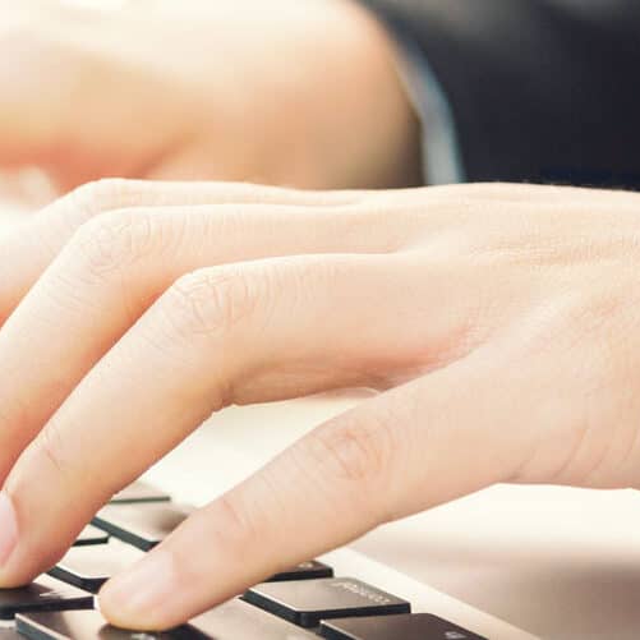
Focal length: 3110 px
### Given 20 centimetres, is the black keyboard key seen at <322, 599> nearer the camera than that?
No.

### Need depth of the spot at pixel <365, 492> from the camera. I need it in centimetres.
I'd say 32.2 centimetres.

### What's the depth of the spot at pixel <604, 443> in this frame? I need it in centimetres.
It's roughly 33.2 centimetres from the lens.

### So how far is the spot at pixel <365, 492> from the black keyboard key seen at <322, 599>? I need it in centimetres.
Close to 1.2 centimetres.

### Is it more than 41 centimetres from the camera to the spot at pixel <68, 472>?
No.

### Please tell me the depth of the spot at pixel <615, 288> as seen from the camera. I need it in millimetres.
Approximately 348 millimetres.

